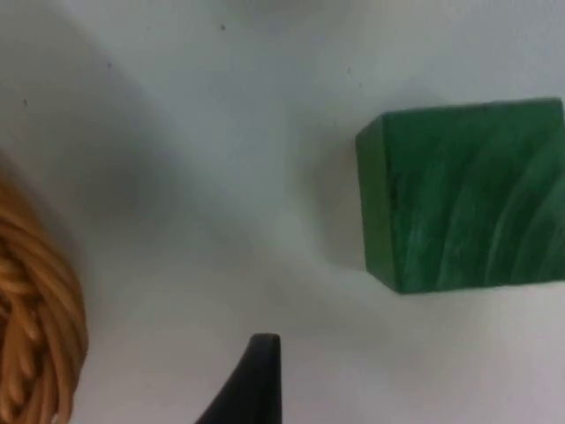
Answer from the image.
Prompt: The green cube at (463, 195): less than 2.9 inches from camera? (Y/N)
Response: N

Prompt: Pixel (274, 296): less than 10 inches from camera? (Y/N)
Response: Y

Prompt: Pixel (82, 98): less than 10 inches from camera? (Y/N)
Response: Y

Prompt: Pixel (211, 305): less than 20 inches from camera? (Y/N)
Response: Y

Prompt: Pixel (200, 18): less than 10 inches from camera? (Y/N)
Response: Y

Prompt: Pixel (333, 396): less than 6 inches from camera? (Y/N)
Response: N

